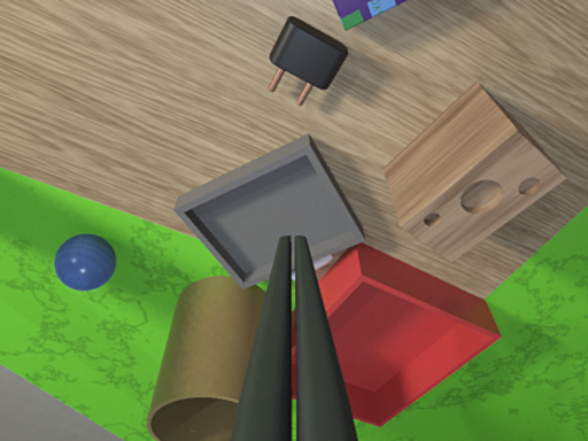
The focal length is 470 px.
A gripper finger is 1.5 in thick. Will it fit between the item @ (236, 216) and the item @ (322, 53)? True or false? false
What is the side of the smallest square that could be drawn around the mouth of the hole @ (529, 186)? around 0.5 in
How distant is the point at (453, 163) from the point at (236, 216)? around 6.2 in
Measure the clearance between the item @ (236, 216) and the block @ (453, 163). around 1.3 in
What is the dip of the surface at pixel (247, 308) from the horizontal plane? around 90°
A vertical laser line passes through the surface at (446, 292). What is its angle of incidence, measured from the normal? around 90°
